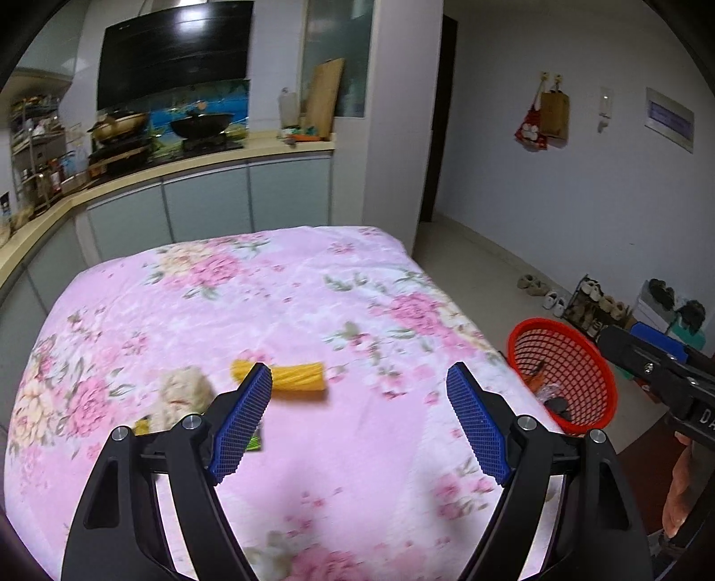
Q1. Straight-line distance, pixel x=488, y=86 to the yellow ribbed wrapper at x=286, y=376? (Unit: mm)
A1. 2387

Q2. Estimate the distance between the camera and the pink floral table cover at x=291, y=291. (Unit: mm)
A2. 352

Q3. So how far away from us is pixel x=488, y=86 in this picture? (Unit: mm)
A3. 1488

